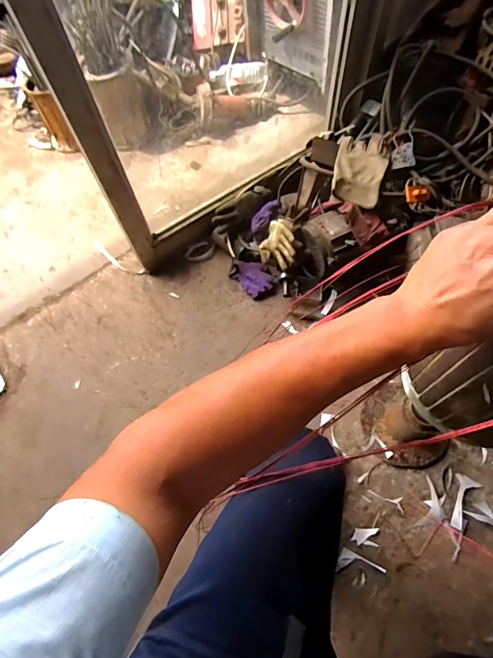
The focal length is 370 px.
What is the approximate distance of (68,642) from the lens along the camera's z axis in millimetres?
178

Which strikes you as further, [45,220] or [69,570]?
[45,220]

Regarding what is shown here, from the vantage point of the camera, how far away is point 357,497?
845 mm

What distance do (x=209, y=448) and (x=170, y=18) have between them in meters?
1.656

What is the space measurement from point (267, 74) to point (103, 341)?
1206 millimetres

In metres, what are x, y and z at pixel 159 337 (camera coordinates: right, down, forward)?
(-0.249, 0.025, 1.059)

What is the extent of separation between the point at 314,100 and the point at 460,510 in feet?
4.390

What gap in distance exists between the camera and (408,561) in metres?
0.776

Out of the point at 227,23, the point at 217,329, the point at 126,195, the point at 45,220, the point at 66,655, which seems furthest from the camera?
the point at 227,23

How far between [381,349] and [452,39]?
1.224 meters

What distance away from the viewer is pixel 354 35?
934 millimetres

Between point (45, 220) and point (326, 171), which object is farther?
point (45, 220)

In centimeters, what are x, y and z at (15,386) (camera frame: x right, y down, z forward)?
(-63.2, 15.6, 101.4)

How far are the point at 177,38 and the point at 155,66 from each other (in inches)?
9.65

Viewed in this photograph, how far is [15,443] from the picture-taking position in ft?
3.165

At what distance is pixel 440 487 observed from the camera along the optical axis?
2.758 ft

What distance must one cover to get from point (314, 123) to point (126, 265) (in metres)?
0.815

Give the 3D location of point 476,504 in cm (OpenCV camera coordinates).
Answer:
(50.8, 39.0, 82.2)

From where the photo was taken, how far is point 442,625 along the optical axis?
71.7 cm

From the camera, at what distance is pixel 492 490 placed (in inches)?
32.85

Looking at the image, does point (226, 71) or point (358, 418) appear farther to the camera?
point (226, 71)

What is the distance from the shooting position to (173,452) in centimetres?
25.8

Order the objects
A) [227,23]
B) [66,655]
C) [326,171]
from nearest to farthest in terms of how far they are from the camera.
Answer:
1. [66,655]
2. [326,171]
3. [227,23]
